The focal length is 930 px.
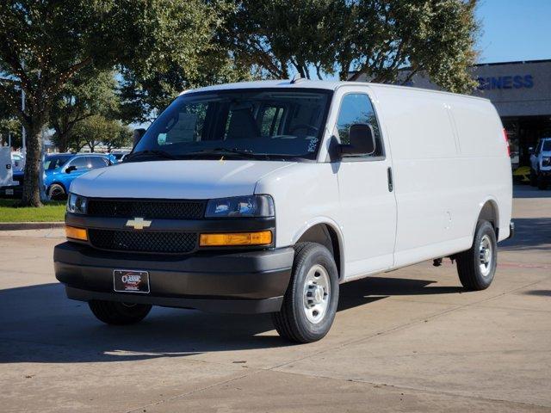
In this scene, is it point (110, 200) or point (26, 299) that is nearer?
point (110, 200)

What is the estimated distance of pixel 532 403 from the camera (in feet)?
18.0

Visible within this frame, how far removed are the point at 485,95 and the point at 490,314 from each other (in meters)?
44.4

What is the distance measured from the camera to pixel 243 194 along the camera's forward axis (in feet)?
22.0

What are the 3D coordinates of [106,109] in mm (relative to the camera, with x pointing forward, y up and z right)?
(57938, 6041, -10551)

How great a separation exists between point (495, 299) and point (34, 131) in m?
18.3

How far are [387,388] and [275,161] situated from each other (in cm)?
222

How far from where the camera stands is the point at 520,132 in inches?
2066

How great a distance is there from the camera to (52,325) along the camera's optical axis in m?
8.23

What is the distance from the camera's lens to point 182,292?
6793 millimetres

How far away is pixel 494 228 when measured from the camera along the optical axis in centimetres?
1078

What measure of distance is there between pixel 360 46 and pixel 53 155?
37.0ft

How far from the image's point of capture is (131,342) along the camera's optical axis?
295 inches

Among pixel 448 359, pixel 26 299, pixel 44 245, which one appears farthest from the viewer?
pixel 44 245

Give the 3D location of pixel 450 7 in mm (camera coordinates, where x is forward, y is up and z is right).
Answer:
(31422, 6741, 5926)

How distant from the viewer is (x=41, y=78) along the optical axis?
25422 millimetres

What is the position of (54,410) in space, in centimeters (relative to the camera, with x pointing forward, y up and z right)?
(543, -119, -129)

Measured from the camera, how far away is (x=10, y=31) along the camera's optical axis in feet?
79.5

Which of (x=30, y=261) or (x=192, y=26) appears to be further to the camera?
(x=192, y=26)

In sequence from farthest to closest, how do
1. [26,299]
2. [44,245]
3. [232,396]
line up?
[44,245] > [26,299] > [232,396]

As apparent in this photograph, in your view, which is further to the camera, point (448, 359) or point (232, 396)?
point (448, 359)

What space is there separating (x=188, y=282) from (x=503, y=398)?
2.37 m

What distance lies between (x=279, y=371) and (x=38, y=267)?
7.02m
